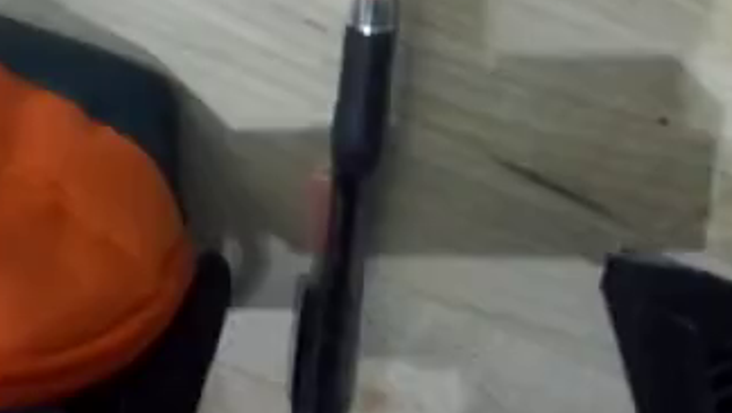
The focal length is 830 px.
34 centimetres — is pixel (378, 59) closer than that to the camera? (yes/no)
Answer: Yes
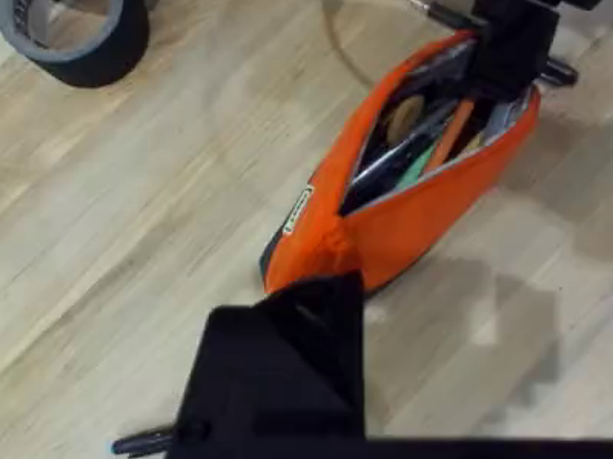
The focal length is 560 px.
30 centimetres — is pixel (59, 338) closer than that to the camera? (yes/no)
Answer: No
